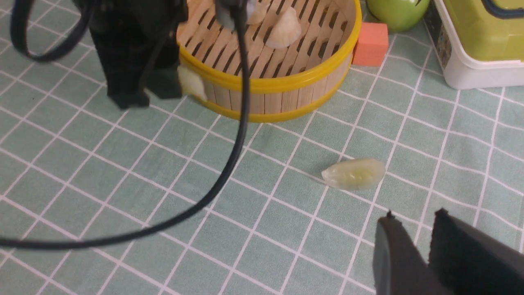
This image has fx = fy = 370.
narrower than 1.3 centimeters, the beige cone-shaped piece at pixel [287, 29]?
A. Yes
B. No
B

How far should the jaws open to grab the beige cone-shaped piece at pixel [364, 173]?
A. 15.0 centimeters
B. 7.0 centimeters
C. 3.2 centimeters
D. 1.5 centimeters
C

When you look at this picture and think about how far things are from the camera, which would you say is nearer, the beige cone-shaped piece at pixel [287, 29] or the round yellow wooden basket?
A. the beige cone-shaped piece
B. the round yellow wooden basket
B

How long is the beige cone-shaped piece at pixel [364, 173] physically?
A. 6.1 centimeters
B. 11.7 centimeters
A

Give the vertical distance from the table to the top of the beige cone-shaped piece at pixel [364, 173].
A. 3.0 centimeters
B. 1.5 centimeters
A

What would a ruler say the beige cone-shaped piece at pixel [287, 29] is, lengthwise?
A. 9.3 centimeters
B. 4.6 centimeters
B

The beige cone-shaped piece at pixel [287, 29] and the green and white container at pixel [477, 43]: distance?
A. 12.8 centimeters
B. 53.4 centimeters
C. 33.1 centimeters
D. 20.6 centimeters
D

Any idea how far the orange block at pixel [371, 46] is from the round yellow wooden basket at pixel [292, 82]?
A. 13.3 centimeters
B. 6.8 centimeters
A

